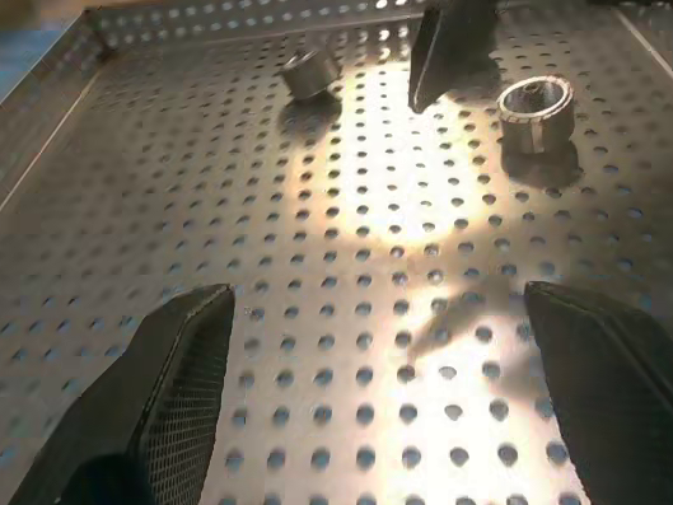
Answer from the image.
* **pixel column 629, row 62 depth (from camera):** 28.7 cm
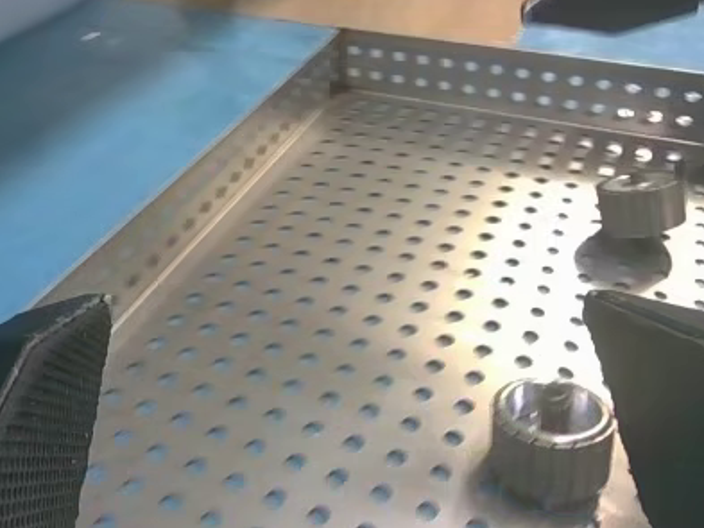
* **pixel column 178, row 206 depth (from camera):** 32.0 cm
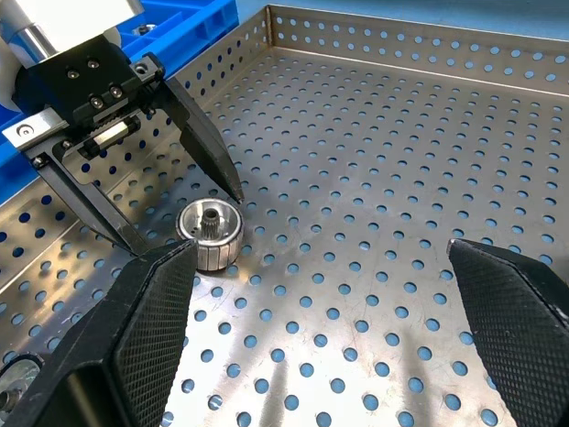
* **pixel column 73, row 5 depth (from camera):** 12.1 cm
